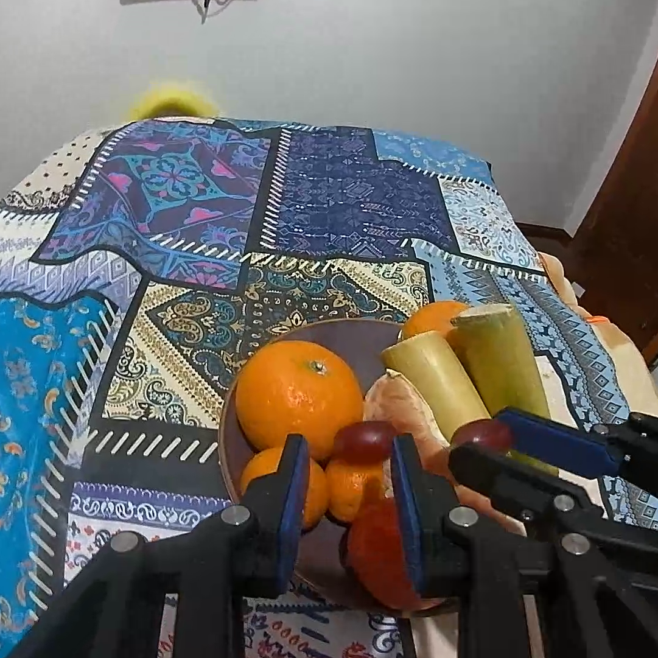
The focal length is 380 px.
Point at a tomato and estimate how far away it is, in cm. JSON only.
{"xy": [361, 442], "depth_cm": 15.4}
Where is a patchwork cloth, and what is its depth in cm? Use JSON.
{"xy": [47, 389], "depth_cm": 15.4}
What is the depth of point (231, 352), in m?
0.235
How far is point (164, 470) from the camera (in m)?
0.164
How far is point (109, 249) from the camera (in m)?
0.223
